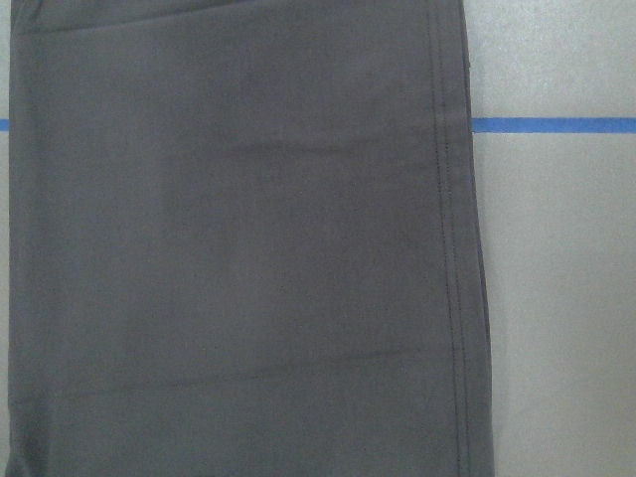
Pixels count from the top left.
If I drew a straight line from the surface at <12, 138> to the surface at <207, 392>, how long would it be (inches)? Roughly is fine.
10 inches
Find the distance between the surface at <207, 392> and the camera. (in inches) Roughly is fine.
13 inches
What distance separates the surface at <575, 168> from the camera (inches)? Roughly is fine.
11 inches
Which sits further from the lens, the surface at <161, 217> or the surface at <613, 451>?
the surface at <161, 217>
I want the one farther from the camera, the surface at <12, 138> or the surface at <511, 214>.
the surface at <12, 138>
